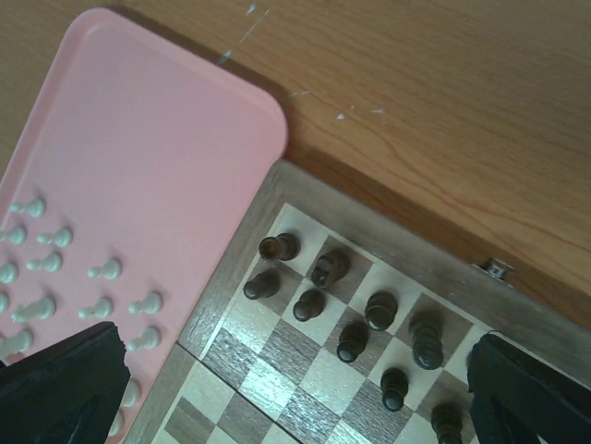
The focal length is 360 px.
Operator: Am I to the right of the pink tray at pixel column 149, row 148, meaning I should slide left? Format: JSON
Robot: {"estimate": true}
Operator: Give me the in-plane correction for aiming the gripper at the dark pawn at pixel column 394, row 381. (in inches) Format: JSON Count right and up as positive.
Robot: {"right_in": 2.0, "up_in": -3.5}
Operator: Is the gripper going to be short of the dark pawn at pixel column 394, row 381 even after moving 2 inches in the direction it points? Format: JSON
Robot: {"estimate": true}
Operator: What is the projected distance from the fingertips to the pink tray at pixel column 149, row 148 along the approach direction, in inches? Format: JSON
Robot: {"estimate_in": 8.1}
